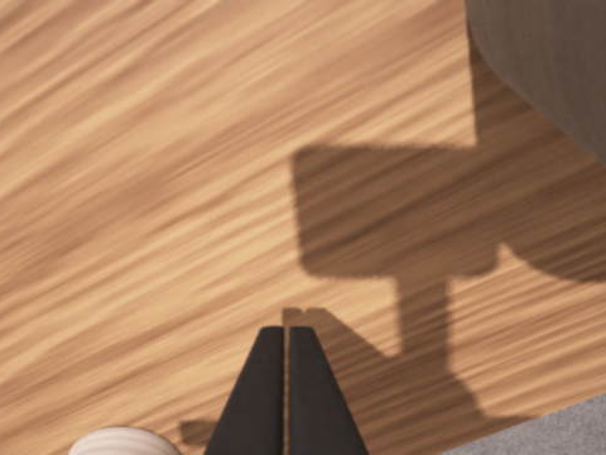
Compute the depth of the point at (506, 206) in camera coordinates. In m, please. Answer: 0.113 m.
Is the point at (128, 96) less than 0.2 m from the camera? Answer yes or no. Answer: Yes.
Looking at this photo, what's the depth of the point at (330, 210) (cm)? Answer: 11.1 cm.
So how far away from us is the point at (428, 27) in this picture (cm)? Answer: 9.3 cm.
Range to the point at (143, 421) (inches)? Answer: 5.6 in.
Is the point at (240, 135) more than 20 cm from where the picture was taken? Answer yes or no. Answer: No.
